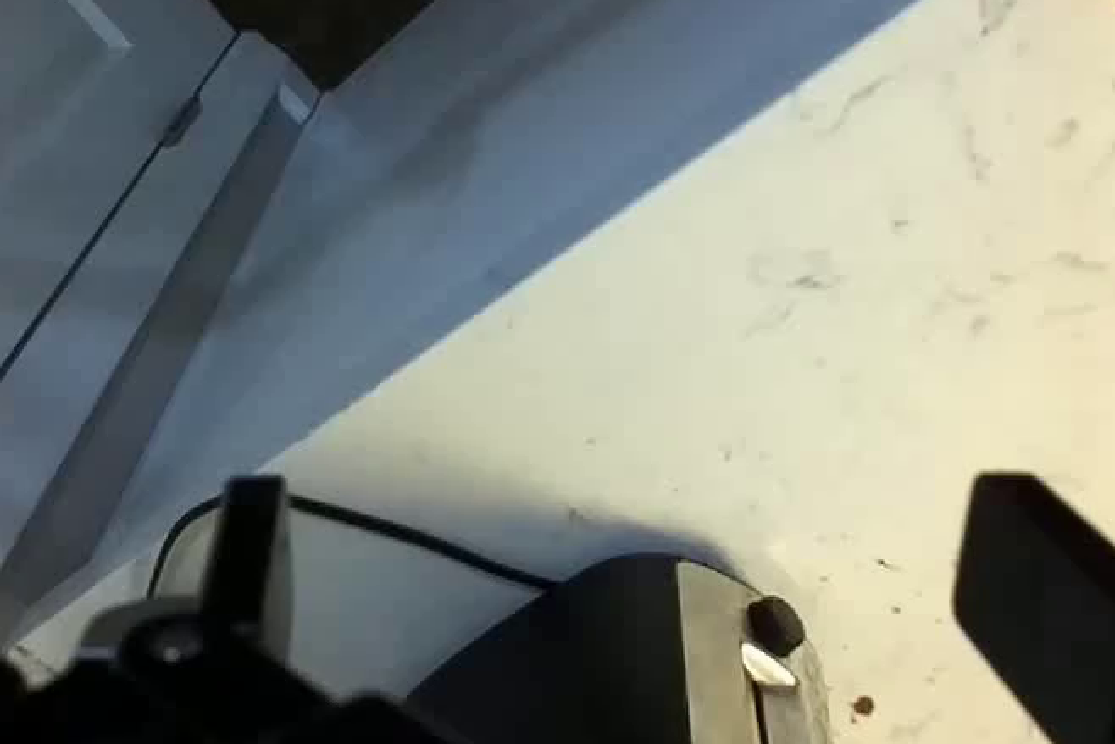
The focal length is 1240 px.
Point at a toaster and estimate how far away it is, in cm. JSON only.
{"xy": [599, 683], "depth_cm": 55.5}
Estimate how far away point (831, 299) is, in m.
0.53
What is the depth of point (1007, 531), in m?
0.15
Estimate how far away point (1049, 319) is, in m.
0.53
